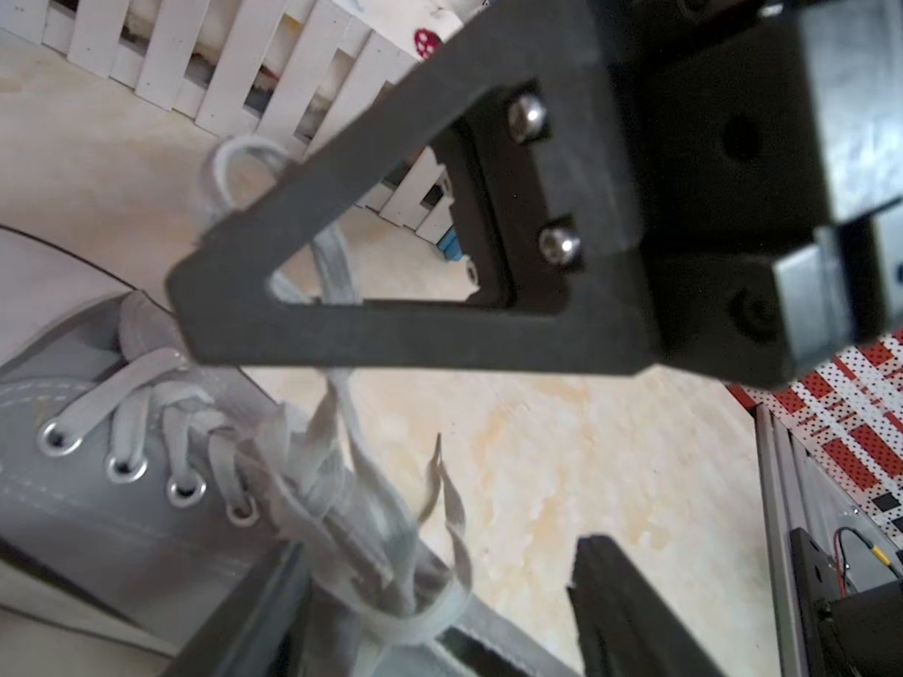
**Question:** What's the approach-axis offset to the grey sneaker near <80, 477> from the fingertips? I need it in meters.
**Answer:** Counting only the direction the gripper points, the grey sneaker near <80, 477> is ahead of the jaw tips by 0.026 meters.

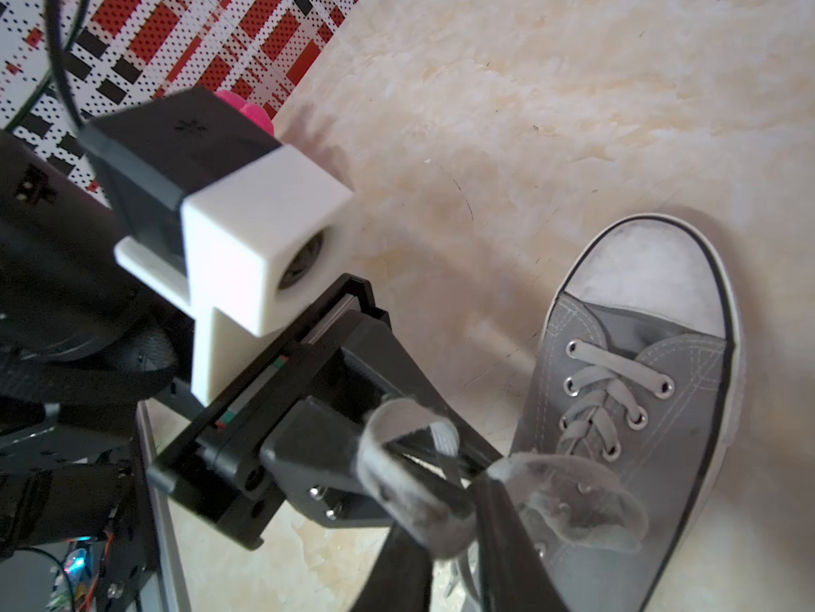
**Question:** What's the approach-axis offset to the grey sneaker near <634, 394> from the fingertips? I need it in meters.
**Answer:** Counting only the direction the gripper points, the grey sneaker near <634, 394> is ahead of the jaw tips by 0.057 meters.

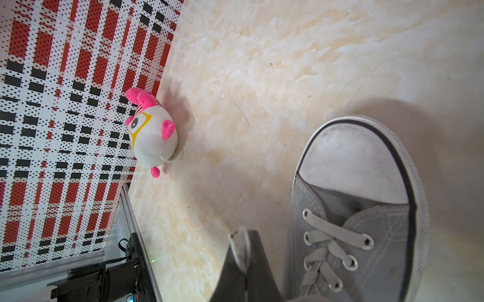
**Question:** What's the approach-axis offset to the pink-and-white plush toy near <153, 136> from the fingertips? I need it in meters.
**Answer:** Counting only the direction the gripper points, the pink-and-white plush toy near <153, 136> is ahead of the jaw tips by 0.235 meters.

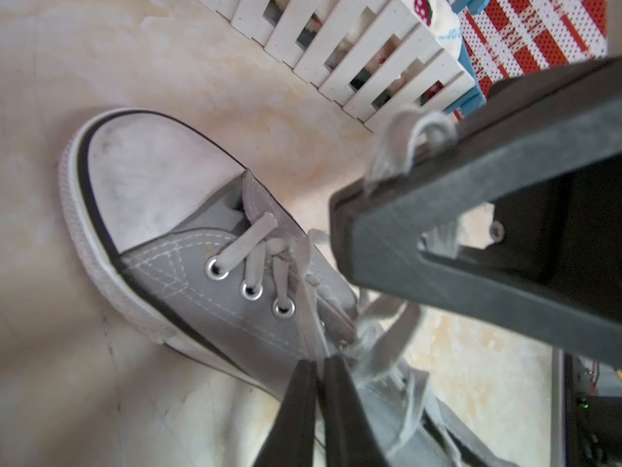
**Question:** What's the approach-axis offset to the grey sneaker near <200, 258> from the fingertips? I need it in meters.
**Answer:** Counting only the direction the gripper points, the grey sneaker near <200, 258> is ahead of the jaw tips by 0.028 meters.

